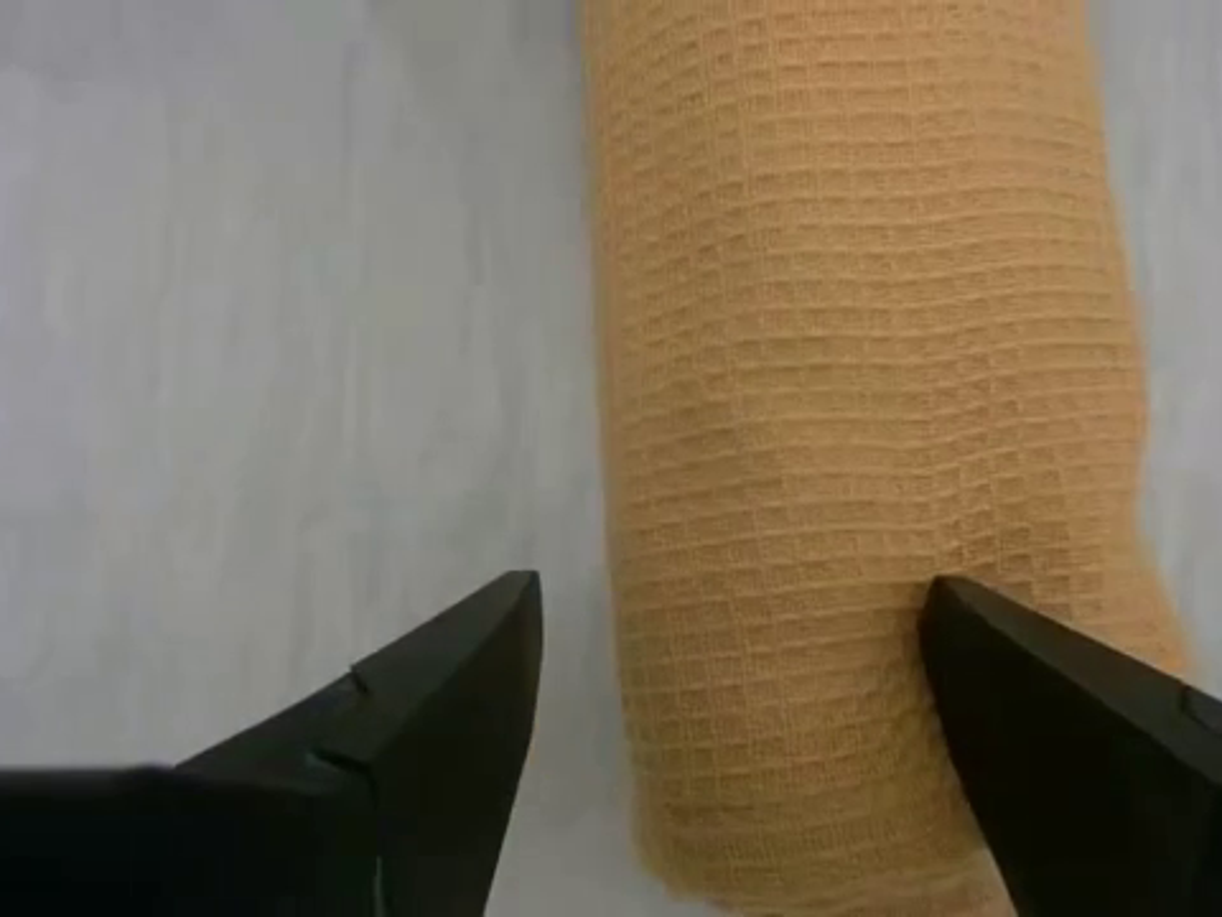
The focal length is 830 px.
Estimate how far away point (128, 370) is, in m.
0.15
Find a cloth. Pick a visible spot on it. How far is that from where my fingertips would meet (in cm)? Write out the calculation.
Where the fingertips would meet: pixel (747, 603), depth ≈ 10.9 cm
Cloth: pixel (866, 383), depth ≈ 11.1 cm
Ahead = object depth − fingertip depth = 11.1 − 10.9 = 0.2 cm
Right of the fingertips ≈ 1.6 cm
Down from the fingertips ≈ -2.9 cm
Straight-line distance = √(ahead² + right² + down²) = √(0.2² + 1.6² + (-2.9)²) = 3.3 cm
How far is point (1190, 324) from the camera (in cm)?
14.3
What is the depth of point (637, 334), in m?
0.12
